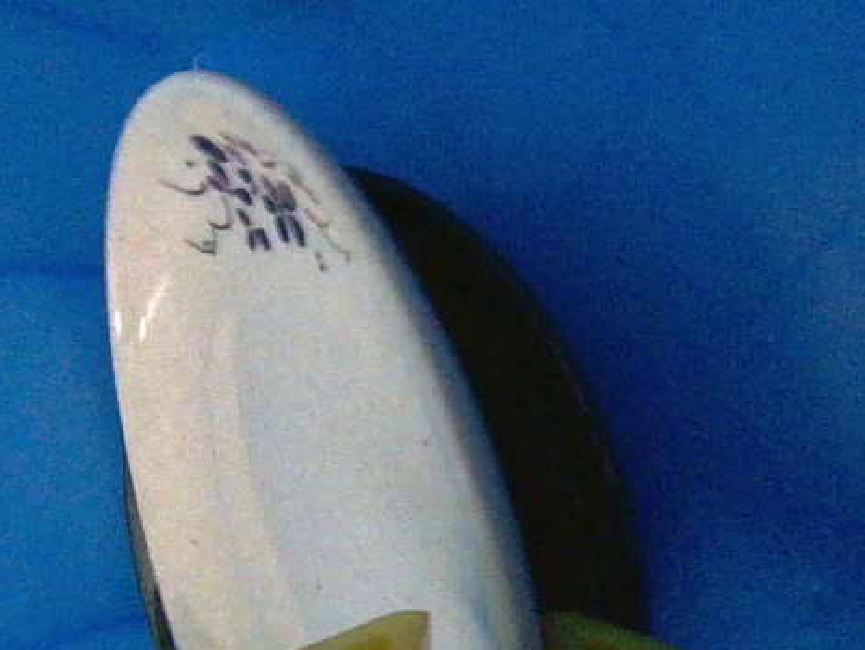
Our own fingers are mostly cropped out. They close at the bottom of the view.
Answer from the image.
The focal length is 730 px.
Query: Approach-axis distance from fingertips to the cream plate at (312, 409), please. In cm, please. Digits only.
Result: 4.9
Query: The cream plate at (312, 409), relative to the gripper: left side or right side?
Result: left
